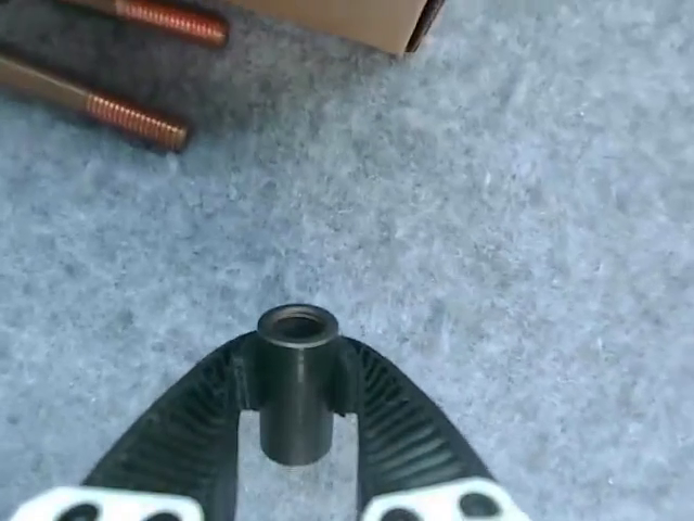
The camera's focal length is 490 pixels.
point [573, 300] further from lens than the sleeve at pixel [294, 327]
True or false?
True.
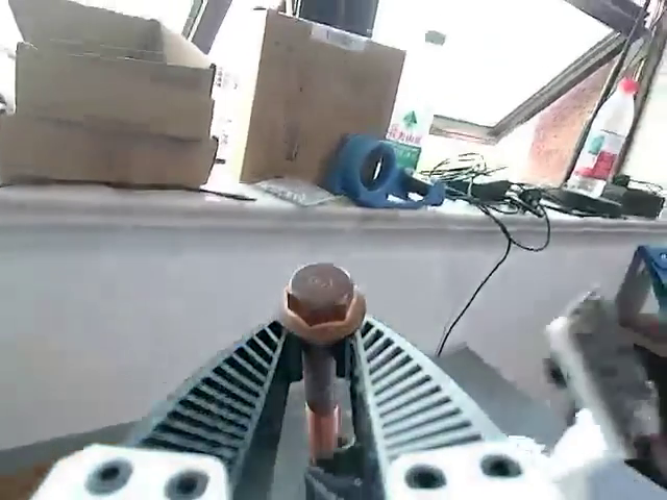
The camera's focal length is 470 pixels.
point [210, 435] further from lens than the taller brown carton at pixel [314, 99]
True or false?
False.
